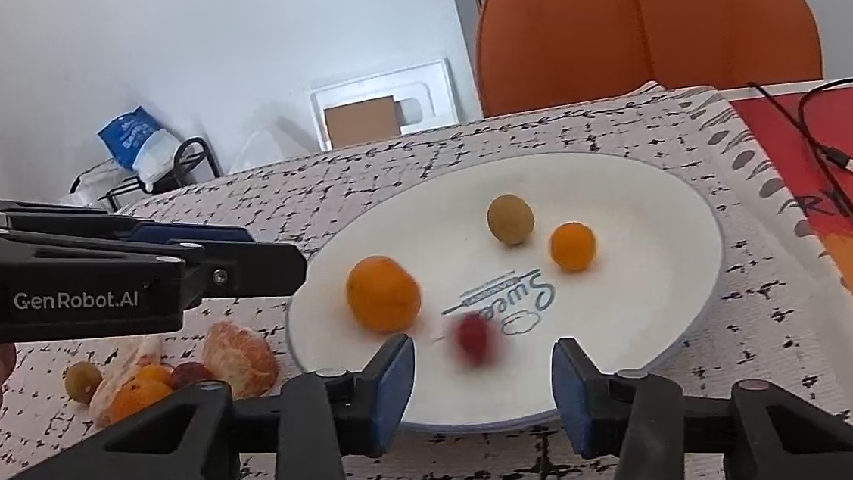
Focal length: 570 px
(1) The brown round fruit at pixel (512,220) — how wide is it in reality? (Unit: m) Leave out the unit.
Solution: 0.029
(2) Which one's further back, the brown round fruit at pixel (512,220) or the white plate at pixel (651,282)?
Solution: brown round fruit
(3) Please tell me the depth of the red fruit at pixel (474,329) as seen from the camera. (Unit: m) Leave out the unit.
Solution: 0.263
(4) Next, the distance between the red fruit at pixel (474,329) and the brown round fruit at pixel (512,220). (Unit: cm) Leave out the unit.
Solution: 7.0
